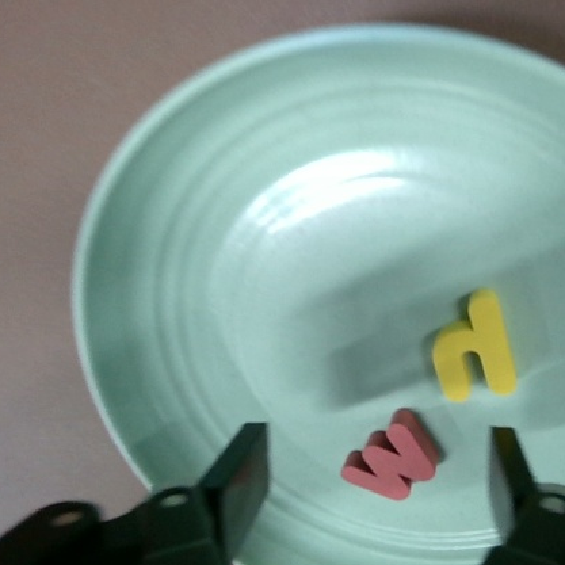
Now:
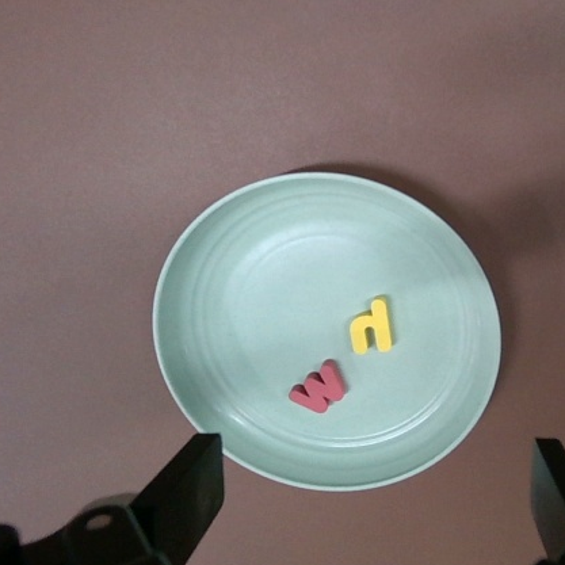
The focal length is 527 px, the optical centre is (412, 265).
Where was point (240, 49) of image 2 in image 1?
out of view
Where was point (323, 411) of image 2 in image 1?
[402, 497]
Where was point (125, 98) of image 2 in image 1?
out of view
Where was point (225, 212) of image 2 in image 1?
[166, 156]
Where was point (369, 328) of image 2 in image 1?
[469, 353]
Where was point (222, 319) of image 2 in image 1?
[215, 350]
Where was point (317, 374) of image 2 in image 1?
[385, 438]
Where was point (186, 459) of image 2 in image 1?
on the gripper
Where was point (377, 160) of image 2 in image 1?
[450, 7]
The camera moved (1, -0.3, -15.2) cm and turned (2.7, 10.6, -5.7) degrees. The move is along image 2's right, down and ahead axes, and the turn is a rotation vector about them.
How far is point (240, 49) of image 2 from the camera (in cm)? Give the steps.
In image 1: out of view, so can't triangulate
Depth by eye ≈ 27.8 cm
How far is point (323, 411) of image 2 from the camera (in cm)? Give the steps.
In image 1: (402, 497)
Lens distortion: small
With the camera's turn undone = (402, 497) rotated by (-2.7, -10.6, 5.7) degrees = (276, 526)
Disparity in y = 526 − 411 = 115 px
Pixels from centre = 526 − 265 = 261 px
Depth = (focal length × move down − pixels from centre × move ahead) ÷ disparity = (527 × (-0.3) − 261 × (-15.2)) ÷ 115 = (-158.1 − (-3967.2)) ÷ 115 = 3809.1 ÷ 115 = 33.1 cm
